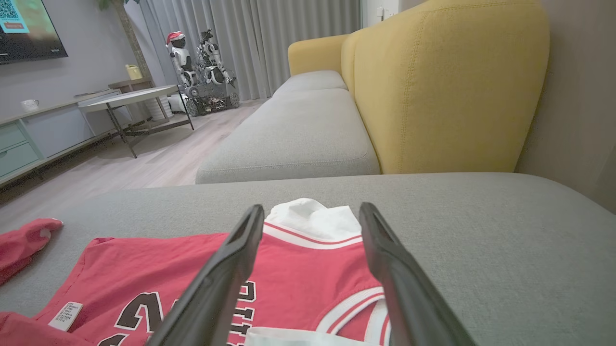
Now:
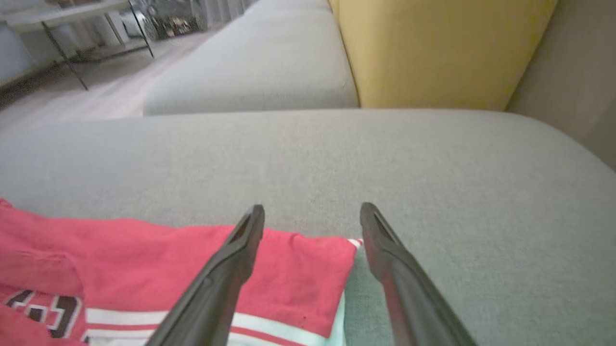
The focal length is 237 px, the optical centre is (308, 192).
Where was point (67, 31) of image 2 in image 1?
[123, 110]
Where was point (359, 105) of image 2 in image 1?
[381, 171]
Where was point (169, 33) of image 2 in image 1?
[207, 109]
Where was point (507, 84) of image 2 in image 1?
[513, 148]
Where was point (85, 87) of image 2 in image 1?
[134, 155]
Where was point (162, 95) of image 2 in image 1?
[214, 165]
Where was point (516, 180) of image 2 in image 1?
[529, 234]
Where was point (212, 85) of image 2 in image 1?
[256, 157]
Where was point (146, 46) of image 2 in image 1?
[188, 120]
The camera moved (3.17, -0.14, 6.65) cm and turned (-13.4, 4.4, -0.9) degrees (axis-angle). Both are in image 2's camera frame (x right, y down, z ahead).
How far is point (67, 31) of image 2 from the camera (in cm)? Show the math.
Match in image 1: (123, 110)
Lens distortion: too large to triangulate
Depth by eye: about 196.9 cm
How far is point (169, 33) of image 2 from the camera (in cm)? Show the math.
Match in image 1: (207, 109)
Lens distortion: small
With the camera's turn undone = (207, 109) rotated by (13.4, -4.4, 0.9) degrees = (172, 33)
Parallax in x = 172 - 169 = 3 px, too small to triangulate
Depth by eye: about 262.7 cm
